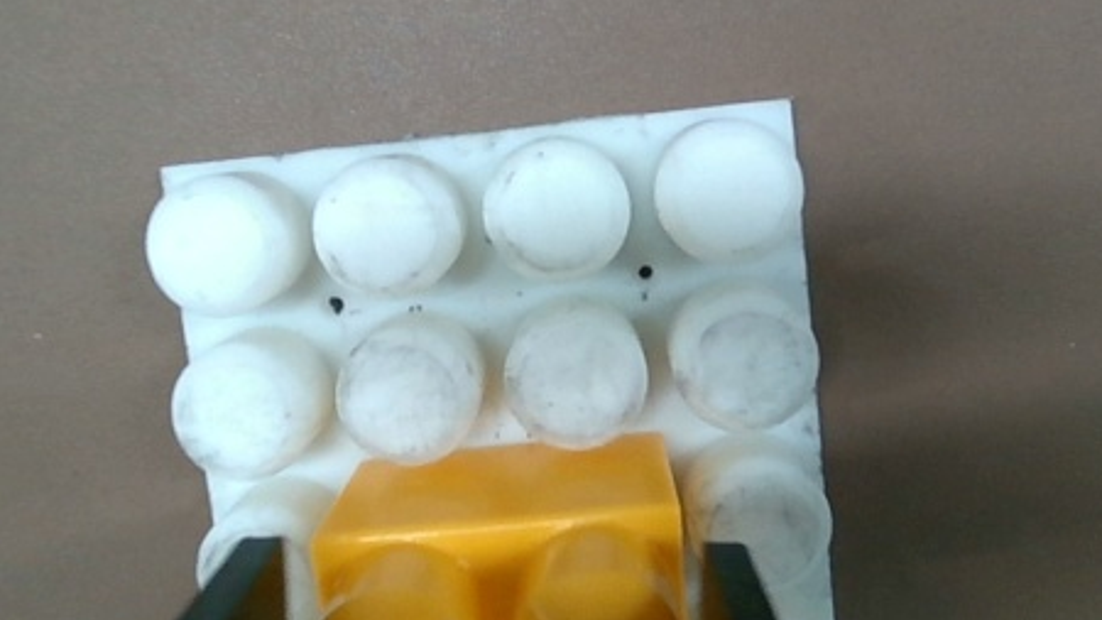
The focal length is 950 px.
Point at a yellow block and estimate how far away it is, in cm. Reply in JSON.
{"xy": [488, 567], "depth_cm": 15.3}
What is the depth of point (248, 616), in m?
0.138
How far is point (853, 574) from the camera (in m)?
0.198
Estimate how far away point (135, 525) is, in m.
0.202
